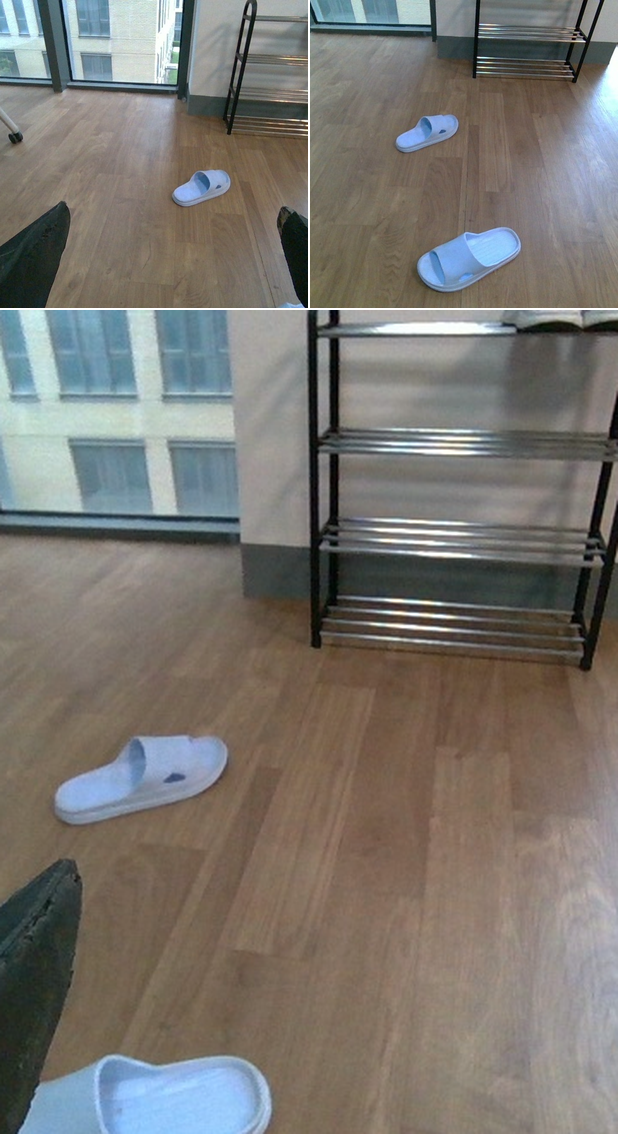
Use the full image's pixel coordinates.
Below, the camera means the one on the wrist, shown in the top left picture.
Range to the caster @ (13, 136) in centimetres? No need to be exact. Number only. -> 112
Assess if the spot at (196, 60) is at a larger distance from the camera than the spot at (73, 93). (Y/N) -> N
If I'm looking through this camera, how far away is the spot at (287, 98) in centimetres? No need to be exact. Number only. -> 128
